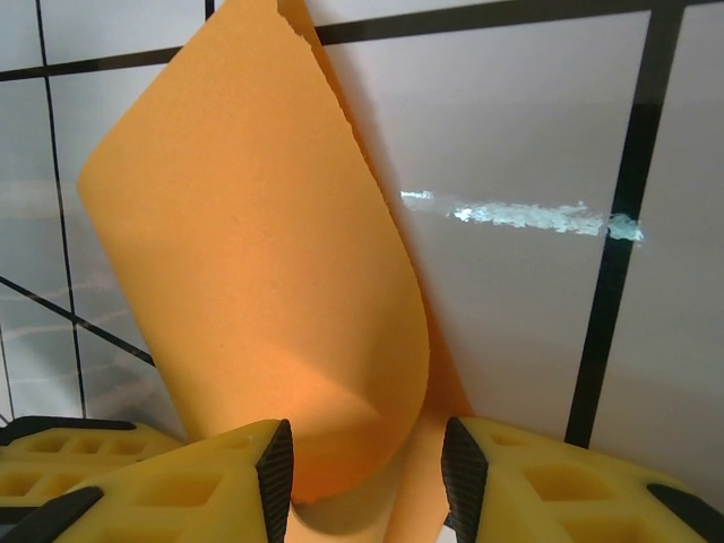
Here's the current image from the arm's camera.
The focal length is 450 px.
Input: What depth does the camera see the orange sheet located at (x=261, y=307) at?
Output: Approx. 11.8 centimeters.
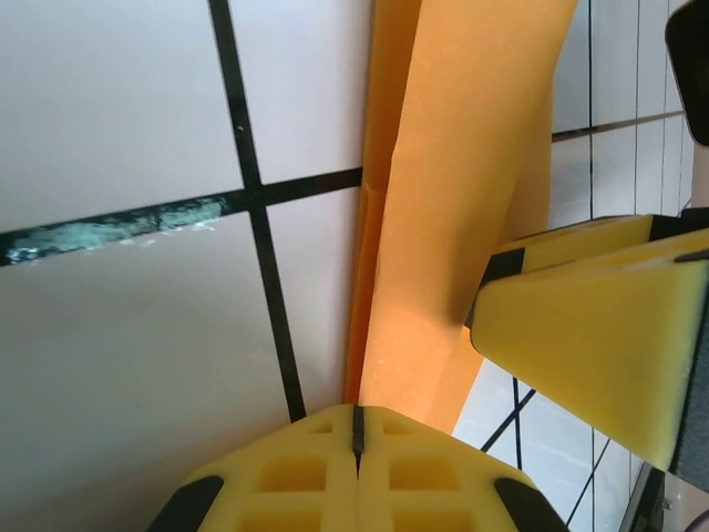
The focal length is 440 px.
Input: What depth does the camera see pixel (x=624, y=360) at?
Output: Approx. 7.5 centimeters.
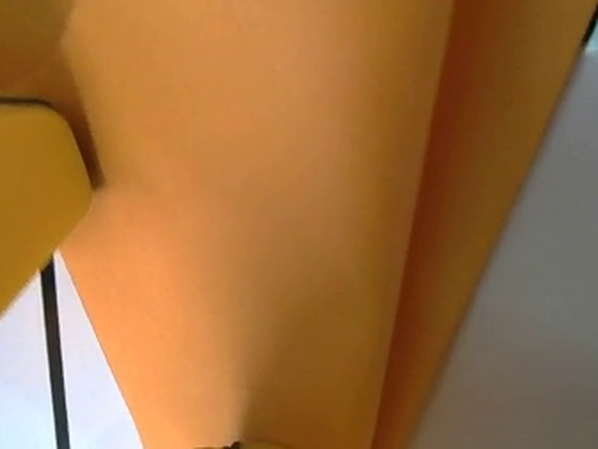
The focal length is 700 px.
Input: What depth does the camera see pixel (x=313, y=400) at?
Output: Approx. 8.8 centimeters.
